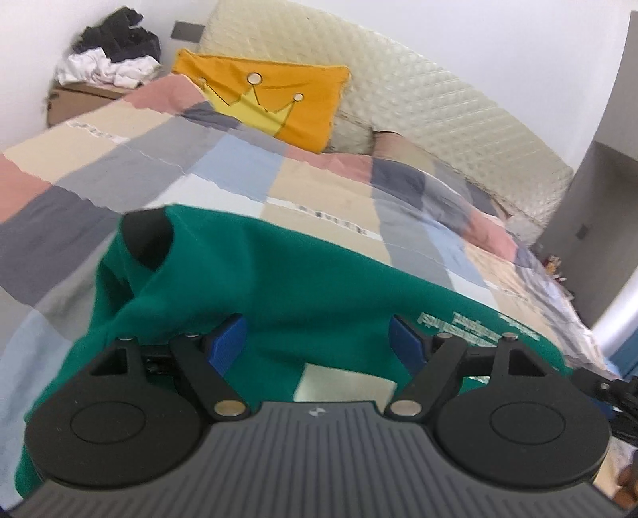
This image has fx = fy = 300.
**Which is nearer in depth, the yellow pillow at [279, 100] or the bed at [100, 167]?**
the bed

**Given 200 centimetres, is the spot at [387, 138] nearer the camera than that?**
yes

**distance from camera to the spot at [522, 258]?**
88.0 centimetres

